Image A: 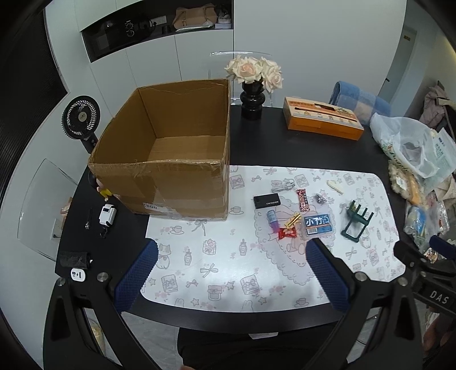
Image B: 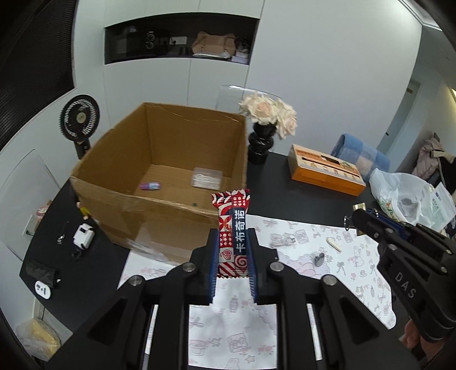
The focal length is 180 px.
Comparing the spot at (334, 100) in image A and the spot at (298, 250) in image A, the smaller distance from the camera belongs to the spot at (298, 250) in image A.
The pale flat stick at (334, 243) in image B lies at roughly 42.5 centimeters from the camera.
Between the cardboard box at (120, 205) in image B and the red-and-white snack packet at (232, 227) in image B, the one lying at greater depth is the cardboard box.
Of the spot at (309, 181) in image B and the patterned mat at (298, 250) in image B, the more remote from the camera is the spot at (309, 181) in image B.
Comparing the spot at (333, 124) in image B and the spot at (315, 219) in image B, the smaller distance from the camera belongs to the spot at (315, 219) in image B.
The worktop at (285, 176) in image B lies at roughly 58.8 centimeters from the camera.
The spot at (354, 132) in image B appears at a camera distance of 121.1 centimeters.
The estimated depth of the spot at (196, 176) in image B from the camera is 47.0 centimeters.
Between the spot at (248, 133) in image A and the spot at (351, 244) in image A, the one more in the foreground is the spot at (351, 244) in image A.
